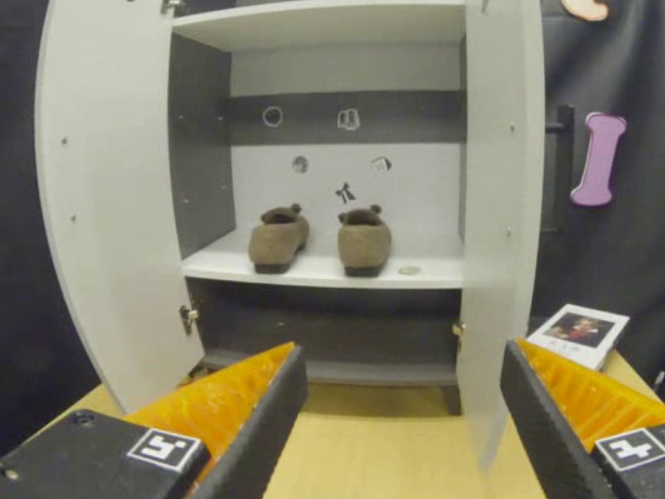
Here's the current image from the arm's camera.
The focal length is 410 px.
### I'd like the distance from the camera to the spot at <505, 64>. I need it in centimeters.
Around 28.9 centimeters

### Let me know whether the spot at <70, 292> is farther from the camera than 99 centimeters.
No

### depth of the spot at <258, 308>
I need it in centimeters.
Around 89.4 centimeters

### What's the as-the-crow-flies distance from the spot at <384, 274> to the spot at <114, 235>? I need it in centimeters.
Around 40.2 centimeters

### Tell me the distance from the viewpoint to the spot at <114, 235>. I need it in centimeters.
Around 47.5 centimeters

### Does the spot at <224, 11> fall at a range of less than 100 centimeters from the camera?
Yes

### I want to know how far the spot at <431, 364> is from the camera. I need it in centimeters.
Around 64.6 centimeters

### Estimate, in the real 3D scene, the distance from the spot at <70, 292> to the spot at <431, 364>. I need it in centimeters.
Around 55.7 centimeters

